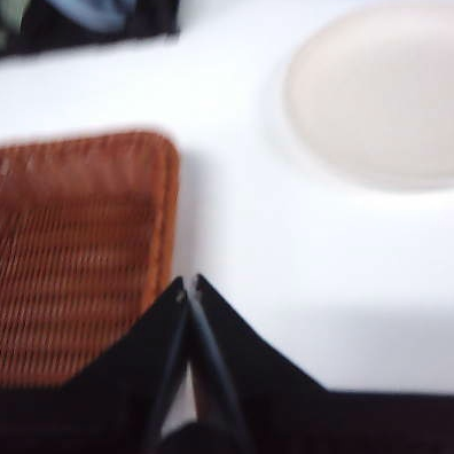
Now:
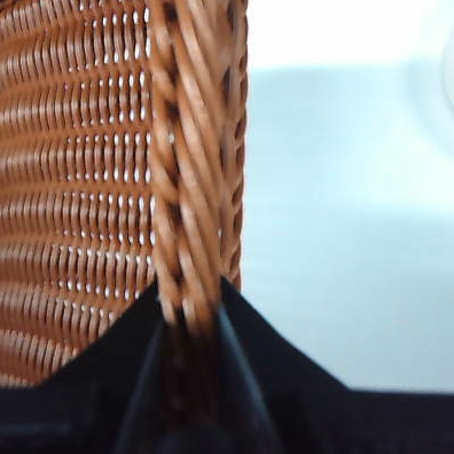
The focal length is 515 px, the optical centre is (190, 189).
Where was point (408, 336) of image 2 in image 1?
[287, 334]
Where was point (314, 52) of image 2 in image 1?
[184, 110]
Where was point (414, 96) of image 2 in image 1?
[268, 136]
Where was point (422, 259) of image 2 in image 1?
[290, 266]
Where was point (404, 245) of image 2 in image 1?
[274, 257]
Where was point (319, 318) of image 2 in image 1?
hidden
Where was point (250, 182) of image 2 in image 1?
hidden
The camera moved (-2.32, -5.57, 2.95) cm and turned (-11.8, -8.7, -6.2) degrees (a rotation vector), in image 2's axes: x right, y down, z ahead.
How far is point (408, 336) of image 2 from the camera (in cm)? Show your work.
Same point in image 1: (287, 334)
Lens distortion: small
Corrected for the turn = (287, 334) rotated by (11.8, 8.7, 6.2) degrees = (355, 241)
Disparity in y = 241 - 336 = -95 px
Pixels from centre = 241 - 189 = 52 px
Depth = (focal length · move down - pixels from centre · move ahead) / disparity = (515 · (-5.57) - 52 · 2.95) / (-95) = (-2868.55 - 153.4) / (-95) = -3021.95 / (-95) = 31.8 cm
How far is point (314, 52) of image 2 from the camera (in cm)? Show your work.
Same point in image 1: (184, 110)
Lens distortion: small
Corrected for the turn = (184, 110) rotated by (11.8, 8.7, 6.2) degrees = (280, -1)
Disparity in y = -1 - 52 = -53 px
Pixels from centre = -1 - 189 = -190 px
Depth = (focal length · move down - pixels from centre · move ahead) / disparity = (515 · (-5.57) - (-190) · 2.95) / (-53) = (-2868.55 - (-560.5)) / (-53) = -2308.05 / (-53) = 43.5 cm
